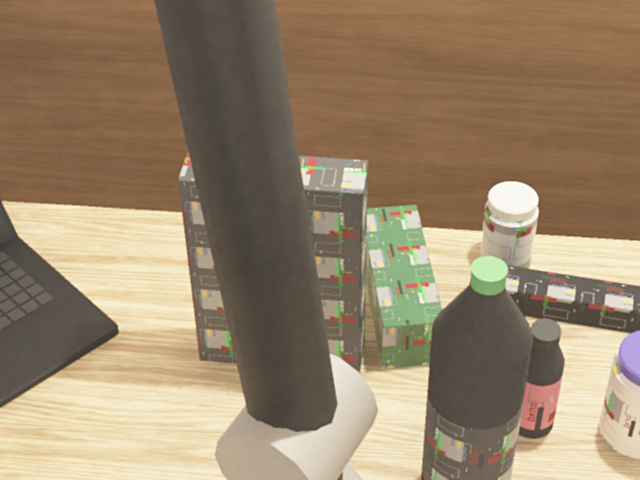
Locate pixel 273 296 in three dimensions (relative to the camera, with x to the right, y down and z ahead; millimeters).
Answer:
(-36, 43, 922)

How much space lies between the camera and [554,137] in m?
1.752

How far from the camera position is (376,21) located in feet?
5.421

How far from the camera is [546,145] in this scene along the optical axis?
176.3cm

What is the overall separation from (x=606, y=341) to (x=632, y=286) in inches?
2.76

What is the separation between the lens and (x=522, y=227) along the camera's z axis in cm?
137.1

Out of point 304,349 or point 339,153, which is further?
point 339,153

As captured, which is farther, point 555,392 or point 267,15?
point 555,392

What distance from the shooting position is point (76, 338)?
4.428ft

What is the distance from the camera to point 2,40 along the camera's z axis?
1742 mm

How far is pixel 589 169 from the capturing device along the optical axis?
178.4 centimetres

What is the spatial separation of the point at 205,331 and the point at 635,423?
0.459m

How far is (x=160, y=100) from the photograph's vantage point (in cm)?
178.5

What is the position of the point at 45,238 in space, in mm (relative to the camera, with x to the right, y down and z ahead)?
(-341, -2, 1492)

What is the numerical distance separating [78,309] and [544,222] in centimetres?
79.7

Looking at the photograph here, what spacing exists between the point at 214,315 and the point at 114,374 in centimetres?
13.9

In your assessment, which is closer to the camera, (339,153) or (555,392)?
(555,392)

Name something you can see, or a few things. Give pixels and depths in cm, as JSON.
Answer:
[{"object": "box", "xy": [400, 286], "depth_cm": 132.5}]
